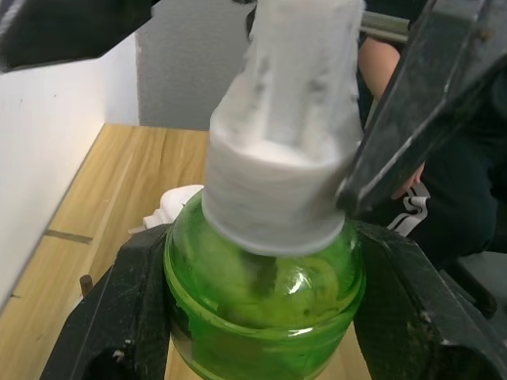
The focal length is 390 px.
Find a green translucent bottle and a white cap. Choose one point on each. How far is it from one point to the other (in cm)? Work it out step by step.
Green translucent bottle: at (259, 321), depth ≈ 6.5 cm
White cap: at (285, 123), depth ≈ 5.5 cm
Difference across the image ≈ 3.1 cm
Depth difference = 6.5 - 5.5 = 1.0 cm
Total distance = √(difference across the image² + depth difference²) = √(3.1² + 1.0²) = 3.3 cm
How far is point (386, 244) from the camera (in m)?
0.07
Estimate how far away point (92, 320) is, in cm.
6.1
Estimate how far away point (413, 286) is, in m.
0.06
